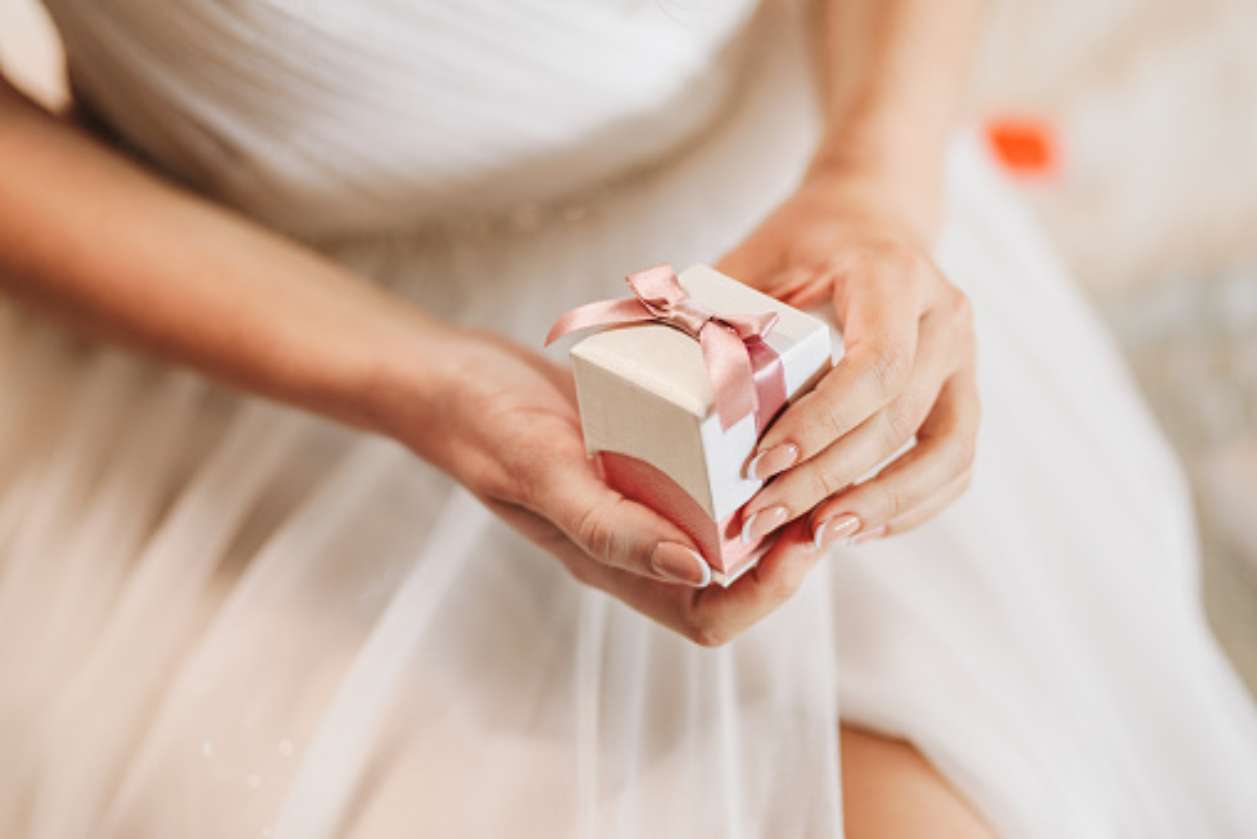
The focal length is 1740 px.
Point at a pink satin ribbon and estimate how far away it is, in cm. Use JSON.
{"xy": [711, 332], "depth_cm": 45.8}
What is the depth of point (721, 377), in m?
0.448
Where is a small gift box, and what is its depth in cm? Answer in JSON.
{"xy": [691, 397], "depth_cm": 44.9}
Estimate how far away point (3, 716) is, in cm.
55.5
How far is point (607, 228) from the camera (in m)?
0.663
